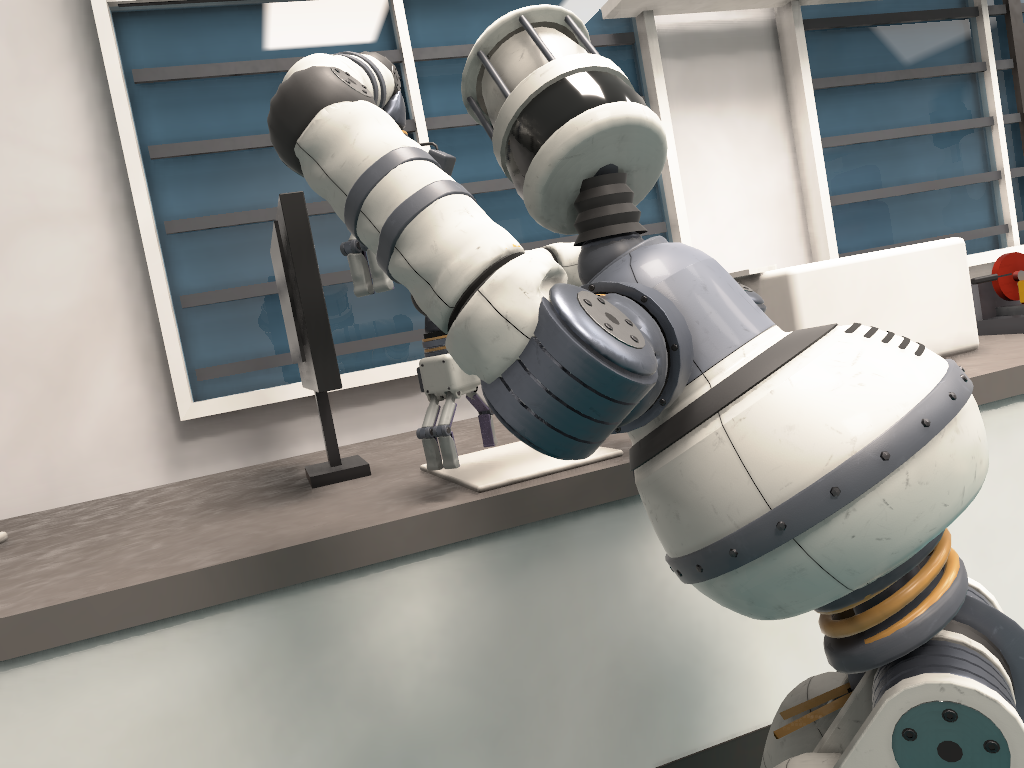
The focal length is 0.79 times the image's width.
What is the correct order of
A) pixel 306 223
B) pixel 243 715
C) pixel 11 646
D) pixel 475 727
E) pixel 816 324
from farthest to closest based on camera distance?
1. pixel 816 324
2. pixel 306 223
3. pixel 475 727
4. pixel 243 715
5. pixel 11 646

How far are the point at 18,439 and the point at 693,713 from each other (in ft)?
5.066

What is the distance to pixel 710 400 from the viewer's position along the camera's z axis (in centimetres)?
63.6

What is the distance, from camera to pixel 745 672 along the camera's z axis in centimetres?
115.9

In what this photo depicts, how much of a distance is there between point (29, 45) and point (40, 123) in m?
0.171

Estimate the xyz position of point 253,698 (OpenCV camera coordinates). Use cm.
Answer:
(-30.4, 37.0, 95.7)

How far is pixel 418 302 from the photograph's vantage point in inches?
23.08

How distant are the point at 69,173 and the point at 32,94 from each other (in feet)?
0.604

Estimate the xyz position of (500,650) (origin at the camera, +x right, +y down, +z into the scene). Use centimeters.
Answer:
(-1.5, 34.4, 104.8)

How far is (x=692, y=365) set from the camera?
659 mm

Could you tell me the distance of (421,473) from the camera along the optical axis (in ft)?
4.283

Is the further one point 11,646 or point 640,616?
point 640,616

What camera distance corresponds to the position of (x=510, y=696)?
1053mm

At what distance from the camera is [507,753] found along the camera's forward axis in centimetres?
105.3

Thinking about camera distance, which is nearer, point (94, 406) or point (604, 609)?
point (604, 609)

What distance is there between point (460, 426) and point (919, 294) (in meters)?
0.982

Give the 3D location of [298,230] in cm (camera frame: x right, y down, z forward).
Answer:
(-31.7, -22.8, 120.6)

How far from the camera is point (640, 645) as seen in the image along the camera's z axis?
1.108 metres

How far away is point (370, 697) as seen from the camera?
0.998 m

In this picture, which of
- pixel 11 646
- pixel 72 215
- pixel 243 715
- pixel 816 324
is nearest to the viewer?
pixel 11 646

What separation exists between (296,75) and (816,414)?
0.468m

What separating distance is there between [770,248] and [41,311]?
1.911 m

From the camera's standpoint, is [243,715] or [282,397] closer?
[243,715]
